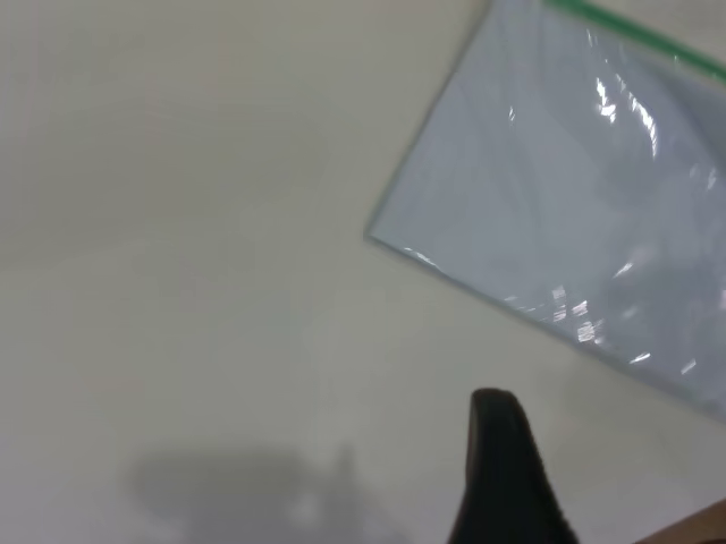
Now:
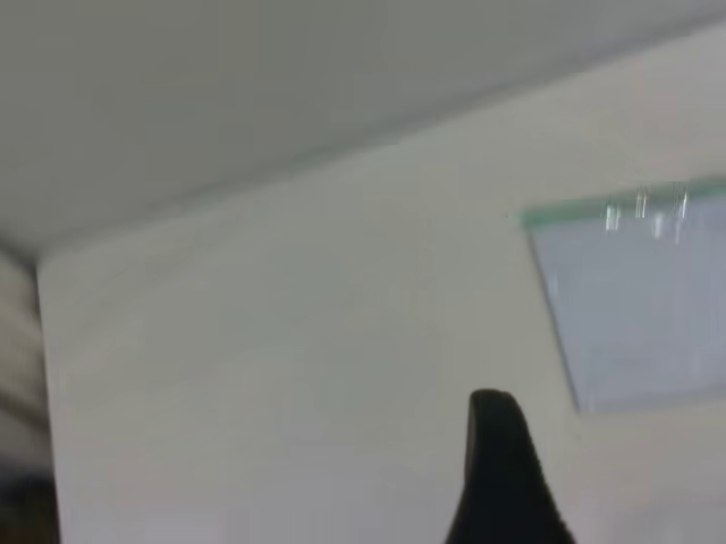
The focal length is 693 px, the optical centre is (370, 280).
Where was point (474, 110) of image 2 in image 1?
out of view
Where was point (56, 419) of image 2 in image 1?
out of view
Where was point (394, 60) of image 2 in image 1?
out of view
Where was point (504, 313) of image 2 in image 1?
[348, 169]
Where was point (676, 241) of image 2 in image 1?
[588, 86]
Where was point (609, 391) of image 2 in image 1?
[486, 293]
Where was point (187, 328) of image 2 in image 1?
out of view
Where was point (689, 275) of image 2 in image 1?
[600, 136]
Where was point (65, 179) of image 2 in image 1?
out of view
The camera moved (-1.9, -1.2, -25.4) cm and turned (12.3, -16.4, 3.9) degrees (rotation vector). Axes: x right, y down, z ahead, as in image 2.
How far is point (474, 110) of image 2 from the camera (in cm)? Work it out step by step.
Same point in image 1: out of view, so can't triangulate
Depth: about 84.2 cm
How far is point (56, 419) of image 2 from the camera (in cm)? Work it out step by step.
Same point in image 1: out of view, so can't triangulate
Depth: about 73.7 cm
